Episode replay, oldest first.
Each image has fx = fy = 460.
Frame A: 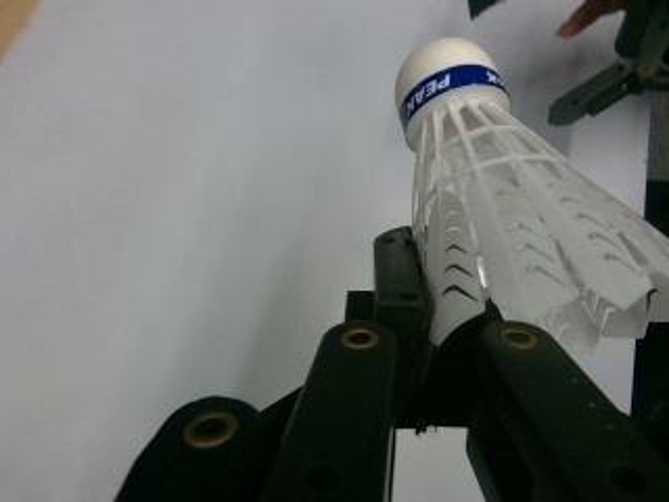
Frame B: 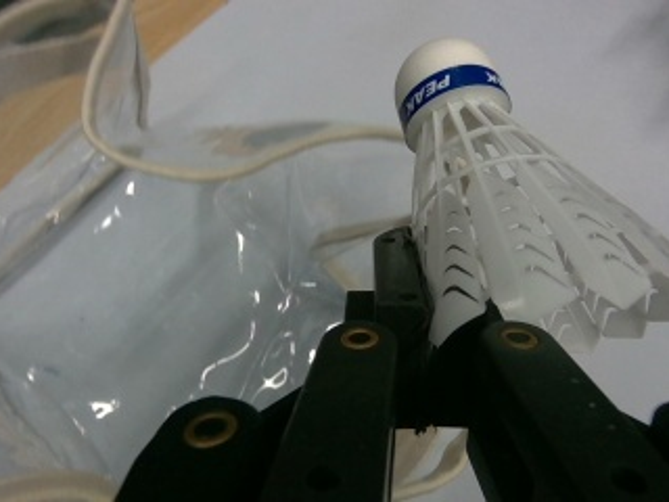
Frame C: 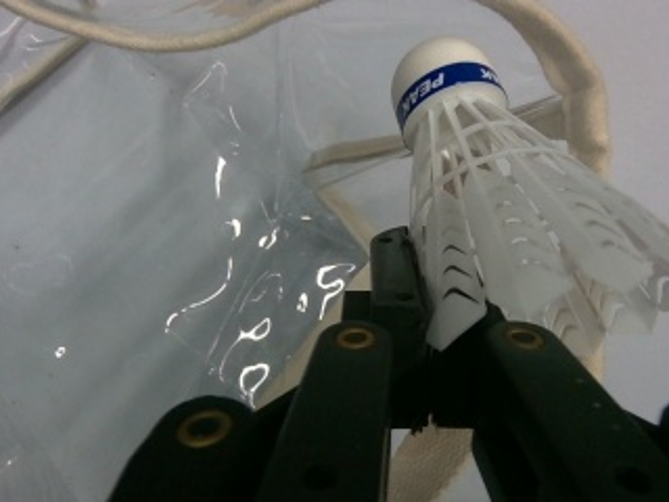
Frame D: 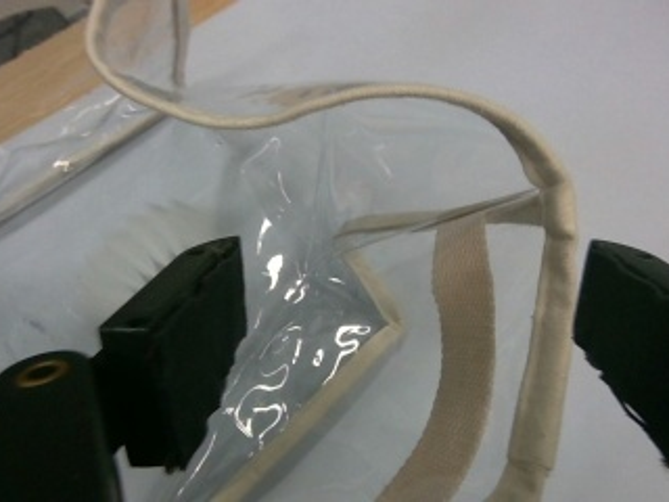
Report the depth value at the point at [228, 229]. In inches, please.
11.9
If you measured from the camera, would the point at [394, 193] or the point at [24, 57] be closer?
point at [394, 193]
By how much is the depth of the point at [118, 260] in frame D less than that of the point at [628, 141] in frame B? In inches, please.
2.0
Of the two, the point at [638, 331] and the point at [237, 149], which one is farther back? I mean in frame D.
point at [237, 149]
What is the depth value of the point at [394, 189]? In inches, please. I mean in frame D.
12.2
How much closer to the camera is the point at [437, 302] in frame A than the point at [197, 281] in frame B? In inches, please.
9.5
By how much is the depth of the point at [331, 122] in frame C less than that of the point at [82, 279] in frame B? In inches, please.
2.2
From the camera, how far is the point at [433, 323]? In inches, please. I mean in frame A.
3.3
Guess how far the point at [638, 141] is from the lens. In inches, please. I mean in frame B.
13.9
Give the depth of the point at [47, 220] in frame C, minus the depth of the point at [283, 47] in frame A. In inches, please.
-3.8
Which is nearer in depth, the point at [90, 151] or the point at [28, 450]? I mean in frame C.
point at [28, 450]
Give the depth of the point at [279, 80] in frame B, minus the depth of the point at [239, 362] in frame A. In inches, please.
4.2
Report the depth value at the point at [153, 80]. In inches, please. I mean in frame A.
14.2
